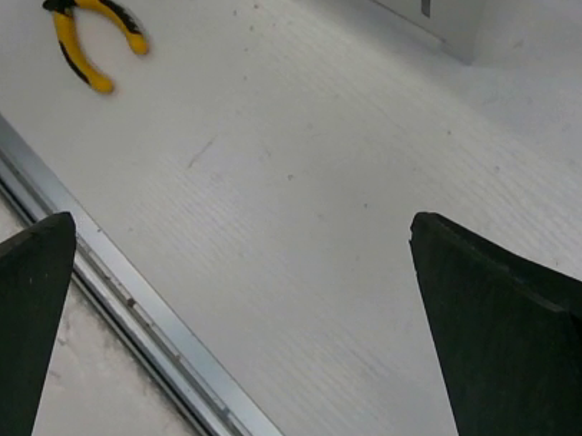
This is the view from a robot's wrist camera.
### To keep clear of the metal rail at (118, 270), which way should the gripper head, right or left, from the camera's view?
A. left
B. right
B

### If the robot turns its camera a little to the left, does the metal rail at (118, 270) move toward the middle of the view?
A. yes
B. no
A

